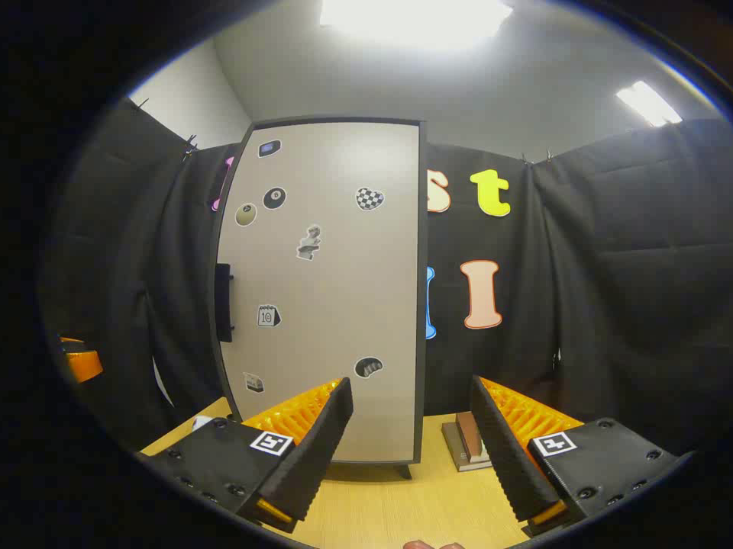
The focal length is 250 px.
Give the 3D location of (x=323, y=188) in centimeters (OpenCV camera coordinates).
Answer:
(-8.0, -16.7, 39.3)

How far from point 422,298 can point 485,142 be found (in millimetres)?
1400

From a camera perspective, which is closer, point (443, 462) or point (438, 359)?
point (443, 462)

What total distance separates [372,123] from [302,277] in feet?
1.19

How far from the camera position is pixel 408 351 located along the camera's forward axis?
1.252 ft

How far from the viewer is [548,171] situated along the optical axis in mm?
741

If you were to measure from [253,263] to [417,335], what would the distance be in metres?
0.31

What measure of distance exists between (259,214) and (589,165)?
3.523ft

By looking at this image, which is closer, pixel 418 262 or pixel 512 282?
pixel 418 262

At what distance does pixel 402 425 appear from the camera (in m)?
0.38

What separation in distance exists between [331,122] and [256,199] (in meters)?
0.23

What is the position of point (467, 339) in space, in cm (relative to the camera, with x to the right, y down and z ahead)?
(46.0, 34.7, 101.2)

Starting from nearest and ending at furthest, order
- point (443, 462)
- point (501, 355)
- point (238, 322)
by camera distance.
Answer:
point (238, 322) < point (443, 462) < point (501, 355)

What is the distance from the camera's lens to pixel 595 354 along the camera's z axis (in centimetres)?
47.8

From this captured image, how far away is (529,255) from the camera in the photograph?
83.3 cm

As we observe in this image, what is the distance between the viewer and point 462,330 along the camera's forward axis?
101.6 cm

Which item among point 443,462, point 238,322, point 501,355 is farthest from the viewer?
point 501,355

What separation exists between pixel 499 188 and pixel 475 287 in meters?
0.55

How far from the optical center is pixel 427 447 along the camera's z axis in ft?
1.78

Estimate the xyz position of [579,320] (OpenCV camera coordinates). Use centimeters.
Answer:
(71.0, 17.9, 56.8)

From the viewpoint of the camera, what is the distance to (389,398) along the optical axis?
0.38m

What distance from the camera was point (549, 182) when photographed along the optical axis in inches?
29.07

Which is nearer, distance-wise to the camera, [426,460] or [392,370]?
[392,370]
